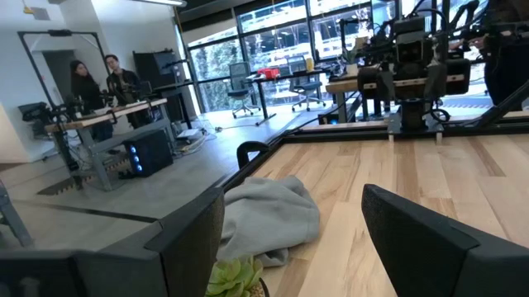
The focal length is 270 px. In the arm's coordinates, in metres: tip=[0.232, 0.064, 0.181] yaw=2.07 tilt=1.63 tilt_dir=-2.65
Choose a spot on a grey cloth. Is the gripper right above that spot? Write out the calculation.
Grey cloth: pixel (273, 213)
Spot straight below the gripper: below the picture
Error right in the picture ≈ -0.024 m
Error up in the picture ≈ 0.246 m
Picture right, in the arm's axes = (cos(yaw), sin(yaw)) = (cos(2.07), sin(2.07)) = (-0.479, 0.878)
Picture up, in the arm's axes = (-sin(yaw), cos(yaw)) = (-0.878, -0.479)
Move = error right × picture right + error up × picture up = -0.024 × (-0.479, 0.878) + 0.246 × (-0.878, -0.479) = (-0.204, -0.139) m
New position = tip + move = (0.232, 0.064) + (-0.204, -0.139) = (0.028, -0.075) m
Length of the move = √((-0.204)² + (-0.139)²) = 0.247 m
Lined up (within 0.02 m)? 0.247 ≥ 0.02, so no
